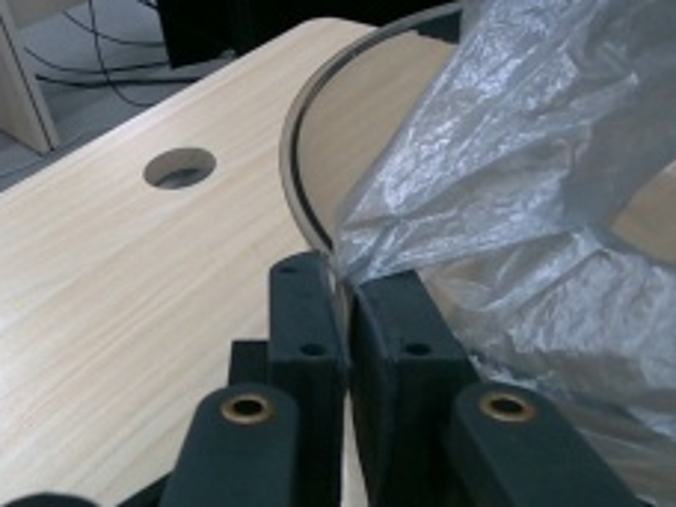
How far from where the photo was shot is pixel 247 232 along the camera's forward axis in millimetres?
378

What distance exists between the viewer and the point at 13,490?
0.847ft

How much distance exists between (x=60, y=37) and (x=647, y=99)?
7.972 ft

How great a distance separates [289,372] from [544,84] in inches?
2.92

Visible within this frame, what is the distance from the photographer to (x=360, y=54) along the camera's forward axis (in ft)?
0.669

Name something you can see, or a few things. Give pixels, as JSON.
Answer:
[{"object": "film", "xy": [609, 131]}]

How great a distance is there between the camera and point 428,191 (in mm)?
109

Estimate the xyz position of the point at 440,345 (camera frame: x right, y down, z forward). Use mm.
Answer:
(12, 11, 81)

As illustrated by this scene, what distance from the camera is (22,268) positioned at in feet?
1.195

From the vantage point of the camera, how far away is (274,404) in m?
0.070

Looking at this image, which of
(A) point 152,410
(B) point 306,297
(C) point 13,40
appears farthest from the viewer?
(C) point 13,40

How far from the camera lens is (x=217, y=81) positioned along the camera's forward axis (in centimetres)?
52.8

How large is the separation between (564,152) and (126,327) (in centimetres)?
26.4

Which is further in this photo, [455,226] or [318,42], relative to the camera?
[318,42]

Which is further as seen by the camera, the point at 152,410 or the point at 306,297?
the point at 152,410

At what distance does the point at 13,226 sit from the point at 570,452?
40.7cm

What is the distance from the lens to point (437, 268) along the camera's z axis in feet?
0.342

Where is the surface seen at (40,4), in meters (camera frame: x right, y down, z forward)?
(-0.729, -0.609, 1.521)
